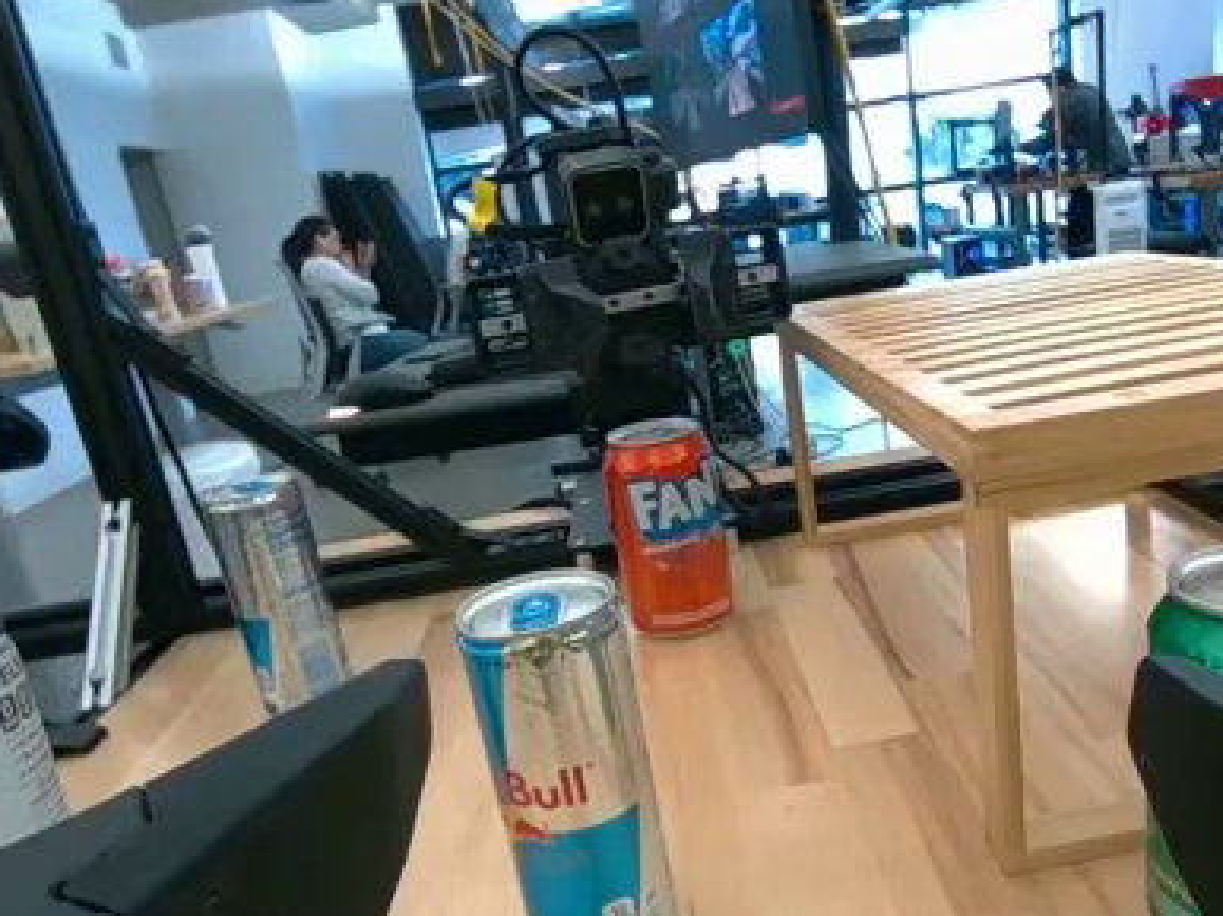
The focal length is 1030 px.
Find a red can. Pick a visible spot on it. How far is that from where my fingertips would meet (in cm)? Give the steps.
Where the fingertips would meet: pixel (792, 693), depth ≈ 10.9 cm
Red can: pixel (663, 508), depth ≈ 58.4 cm
Forward = object depth - fingertip depth = 58.4 - 10.9 = 47.5 cm
Right of the fingertips ≈ -2.7 cm
Down from the fingertips ≈ -2.4 cm
Total distance = sqrt(forward^2 + right^2 + down^2) = sqrt(47.5^2 + (-2.7)^2 + (-2.4)^2) = 47.6 cm
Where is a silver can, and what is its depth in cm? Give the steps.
Location: (255, 511)
Opposite edges: (232, 605), (317, 580)
Apparent size = sqrt((317 - 232)^2 + (605 - 580)^2) = 89 px
Real size ≈ 4.6 cm
Depth = focal length * real size / apparent size = 1030 * 4.6 / 89 = 53.2 cm
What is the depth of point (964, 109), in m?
4.689
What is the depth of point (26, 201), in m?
0.658
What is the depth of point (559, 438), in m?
1.200
